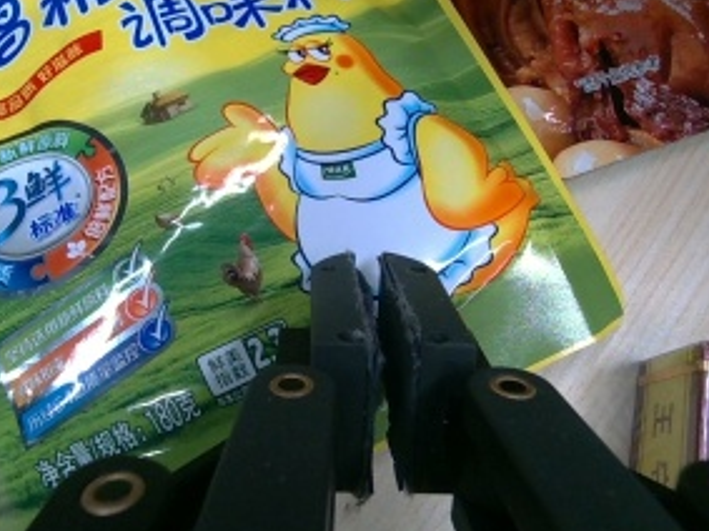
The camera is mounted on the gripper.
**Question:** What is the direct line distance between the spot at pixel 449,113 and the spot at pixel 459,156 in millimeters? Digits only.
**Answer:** 12

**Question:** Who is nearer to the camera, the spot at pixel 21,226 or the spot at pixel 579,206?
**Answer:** spot at pixel 21,226

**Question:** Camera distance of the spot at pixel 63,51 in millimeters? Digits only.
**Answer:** 127

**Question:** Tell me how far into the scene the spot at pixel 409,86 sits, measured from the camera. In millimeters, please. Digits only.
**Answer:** 130

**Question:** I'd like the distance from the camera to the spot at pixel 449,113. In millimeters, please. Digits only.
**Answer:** 129

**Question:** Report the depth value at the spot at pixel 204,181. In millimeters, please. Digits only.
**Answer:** 113

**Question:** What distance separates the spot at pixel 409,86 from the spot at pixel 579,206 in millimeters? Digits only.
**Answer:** 54

